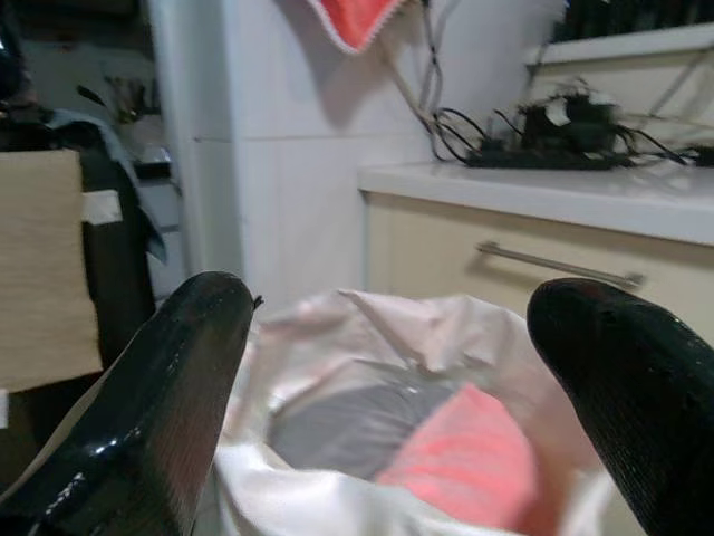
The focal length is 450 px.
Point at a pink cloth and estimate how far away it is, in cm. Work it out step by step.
Pixel: (466, 462)
Endpoints: (417, 430), (534, 495)
Apparent span = sqrt((534 - 417)^2 + (495 - 430)^2) = 134 px
True span: about 13.5 cm
Distance from the camera = focal length * true span / apparent span = 450 * 13.5 / 134 = 45.3 cm
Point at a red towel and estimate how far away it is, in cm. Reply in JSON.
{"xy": [353, 22], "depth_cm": 53.7}
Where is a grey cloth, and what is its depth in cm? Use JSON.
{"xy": [350, 432], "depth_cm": 51.1}
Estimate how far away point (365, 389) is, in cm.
59.1
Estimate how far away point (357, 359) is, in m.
0.60
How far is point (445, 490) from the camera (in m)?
0.43
